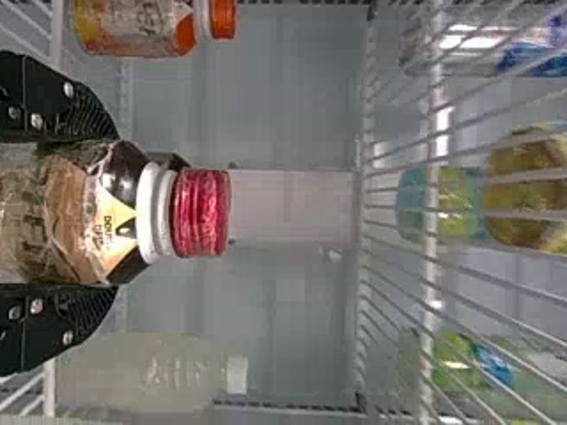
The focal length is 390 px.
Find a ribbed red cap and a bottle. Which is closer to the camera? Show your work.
Ribbed red cap: at (201, 206), depth ≈ 16.1 cm
Bottle: at (147, 29), depth ≈ 29.5 cm
Comparison: 16.1 < 29.5
Answer: ribbed red cap
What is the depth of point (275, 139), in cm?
45.5
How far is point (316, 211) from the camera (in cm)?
44.8
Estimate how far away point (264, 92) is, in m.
0.453
